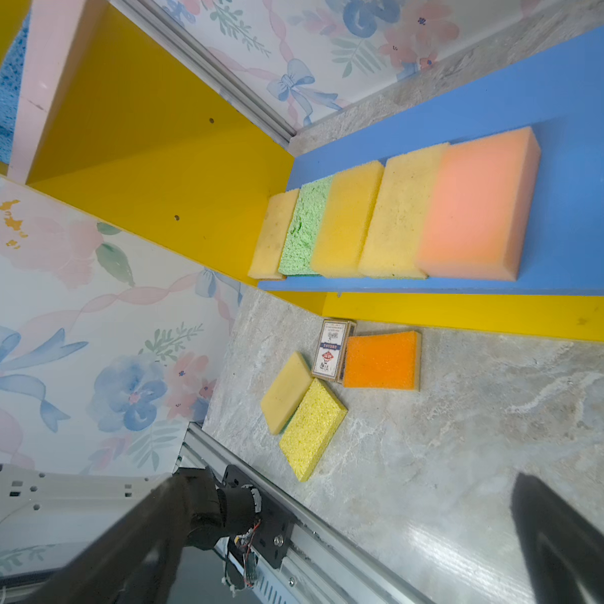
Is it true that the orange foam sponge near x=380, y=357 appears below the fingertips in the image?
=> no
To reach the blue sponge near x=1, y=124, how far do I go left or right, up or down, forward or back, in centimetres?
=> left 24.5 cm, up 8.6 cm and forward 20.9 cm
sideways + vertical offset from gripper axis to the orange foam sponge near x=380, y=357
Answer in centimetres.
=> right 4.5 cm and down 18.1 cm
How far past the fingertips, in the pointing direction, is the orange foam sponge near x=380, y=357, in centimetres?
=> 31.4 cm
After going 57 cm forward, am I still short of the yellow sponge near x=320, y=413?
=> no
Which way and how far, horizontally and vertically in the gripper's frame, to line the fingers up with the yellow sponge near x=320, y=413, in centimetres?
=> left 4.0 cm and down 27.7 cm
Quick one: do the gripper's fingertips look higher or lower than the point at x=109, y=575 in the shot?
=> higher
